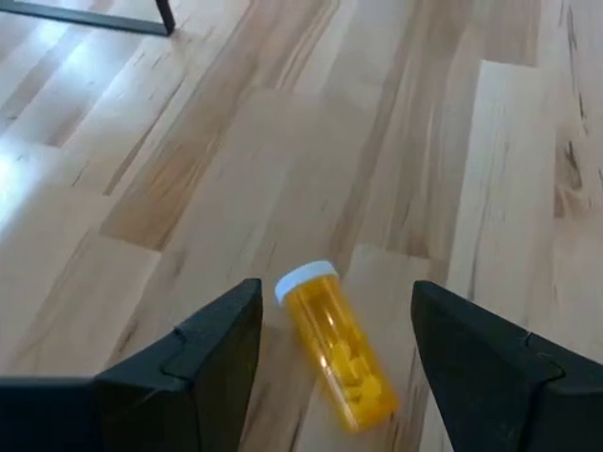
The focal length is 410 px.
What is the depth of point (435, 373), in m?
0.09
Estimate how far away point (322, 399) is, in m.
0.16
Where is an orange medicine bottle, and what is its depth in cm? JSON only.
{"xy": [309, 294], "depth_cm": 16.0}
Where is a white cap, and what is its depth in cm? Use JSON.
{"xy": [318, 269], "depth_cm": 16.1}
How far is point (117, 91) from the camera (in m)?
0.26
